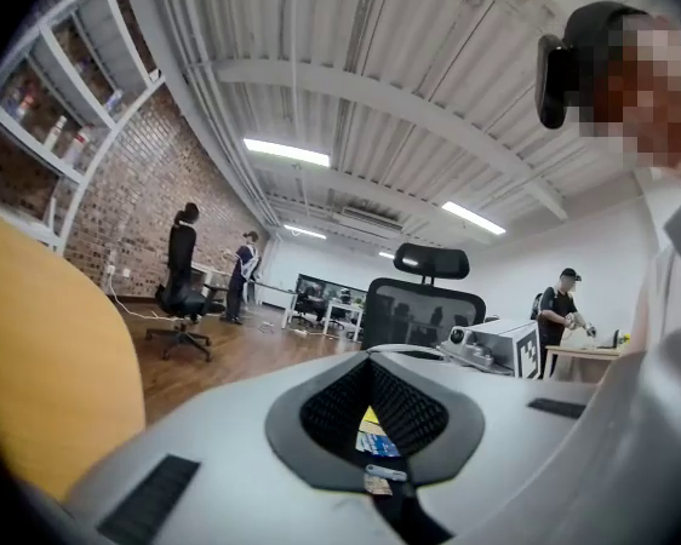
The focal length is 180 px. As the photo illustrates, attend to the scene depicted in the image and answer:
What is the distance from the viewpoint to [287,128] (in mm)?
2247

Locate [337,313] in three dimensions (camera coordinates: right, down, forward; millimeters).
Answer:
(-90, 1130, 5085)

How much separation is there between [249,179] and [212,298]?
2677 mm

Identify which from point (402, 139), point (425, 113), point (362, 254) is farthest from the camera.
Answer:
point (362, 254)

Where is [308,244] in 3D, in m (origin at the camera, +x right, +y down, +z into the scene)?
(-0.912, -0.801, 5.161)

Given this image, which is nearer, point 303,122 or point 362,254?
point 303,122

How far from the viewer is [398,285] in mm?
803

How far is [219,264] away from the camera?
354.7cm

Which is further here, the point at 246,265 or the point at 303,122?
the point at 246,265

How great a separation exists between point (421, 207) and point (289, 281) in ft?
12.399

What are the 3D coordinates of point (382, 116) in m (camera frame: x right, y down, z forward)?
(0.452, -1.869, 1.738)

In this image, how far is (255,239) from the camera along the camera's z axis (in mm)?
2807

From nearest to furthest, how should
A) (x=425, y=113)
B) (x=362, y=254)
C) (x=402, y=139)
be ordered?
(x=425, y=113) < (x=402, y=139) < (x=362, y=254)

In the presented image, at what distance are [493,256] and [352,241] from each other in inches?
144.92

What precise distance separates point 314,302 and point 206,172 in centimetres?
364.1

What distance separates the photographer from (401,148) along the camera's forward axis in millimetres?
2106

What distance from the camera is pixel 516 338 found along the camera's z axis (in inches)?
4.82

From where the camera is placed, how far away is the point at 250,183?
3.207m

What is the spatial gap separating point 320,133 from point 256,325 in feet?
10.592

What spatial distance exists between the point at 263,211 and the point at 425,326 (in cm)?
467.5

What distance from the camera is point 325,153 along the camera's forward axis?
74.13 inches

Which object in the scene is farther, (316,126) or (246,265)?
(246,265)

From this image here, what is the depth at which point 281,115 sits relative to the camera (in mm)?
2014
